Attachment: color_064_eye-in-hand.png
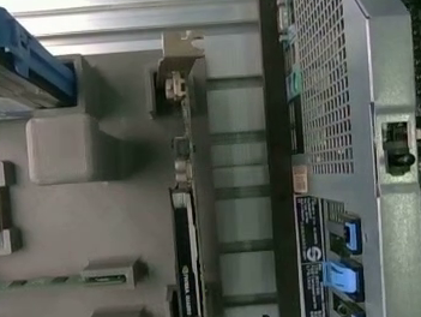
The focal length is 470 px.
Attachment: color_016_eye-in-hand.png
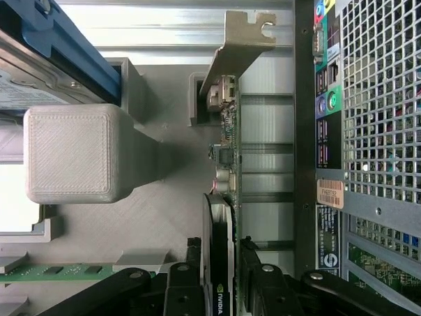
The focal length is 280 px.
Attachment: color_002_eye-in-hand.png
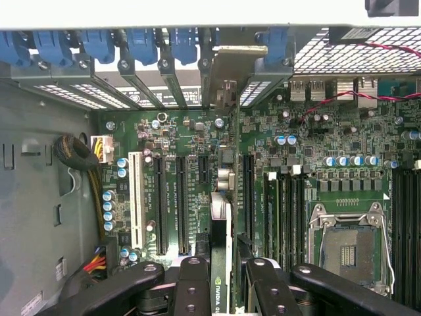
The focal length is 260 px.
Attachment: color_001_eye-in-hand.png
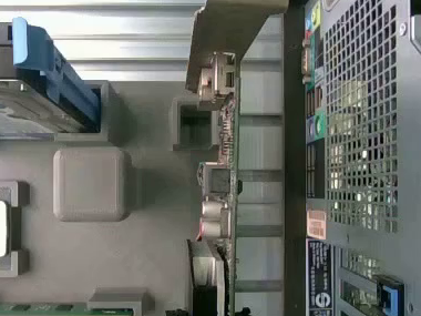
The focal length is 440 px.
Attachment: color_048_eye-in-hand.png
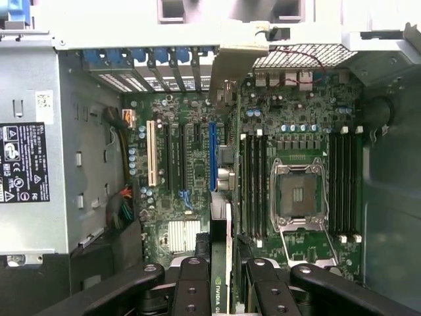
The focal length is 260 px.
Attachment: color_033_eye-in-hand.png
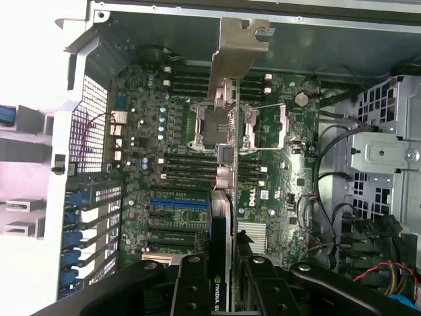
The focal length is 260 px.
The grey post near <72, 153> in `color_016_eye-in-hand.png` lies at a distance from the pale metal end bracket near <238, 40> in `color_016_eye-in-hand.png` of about 6.7 cm.
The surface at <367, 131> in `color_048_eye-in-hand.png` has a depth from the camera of 34.4 cm.
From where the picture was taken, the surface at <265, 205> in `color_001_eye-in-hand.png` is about 24.6 cm away.
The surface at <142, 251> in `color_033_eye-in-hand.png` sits 38.6 cm from the camera.
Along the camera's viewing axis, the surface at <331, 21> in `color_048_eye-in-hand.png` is 36.7 cm out.
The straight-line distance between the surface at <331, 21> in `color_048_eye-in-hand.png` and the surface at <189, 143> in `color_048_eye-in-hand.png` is 27.0 cm.
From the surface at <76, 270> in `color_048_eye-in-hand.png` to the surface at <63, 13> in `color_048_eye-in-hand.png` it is 34.2 cm.
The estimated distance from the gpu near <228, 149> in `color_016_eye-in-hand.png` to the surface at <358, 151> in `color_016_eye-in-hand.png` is 7.4 cm.
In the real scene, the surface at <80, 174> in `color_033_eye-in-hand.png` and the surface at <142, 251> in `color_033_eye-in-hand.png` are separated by 15.7 cm, point to point.
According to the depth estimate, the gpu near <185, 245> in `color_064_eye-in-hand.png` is 26.1 cm from the camera.
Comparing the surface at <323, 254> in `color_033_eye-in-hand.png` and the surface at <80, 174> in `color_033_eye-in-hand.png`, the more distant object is the surface at <323, 254> in `color_033_eye-in-hand.png`.
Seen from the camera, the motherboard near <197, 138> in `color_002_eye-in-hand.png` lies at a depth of 24.1 cm.
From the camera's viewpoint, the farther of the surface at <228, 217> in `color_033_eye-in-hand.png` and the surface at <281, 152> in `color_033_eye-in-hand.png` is the surface at <281, 152> in `color_033_eye-in-hand.png`.
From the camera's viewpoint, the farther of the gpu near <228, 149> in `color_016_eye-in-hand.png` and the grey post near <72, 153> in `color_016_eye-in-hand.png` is the gpu.
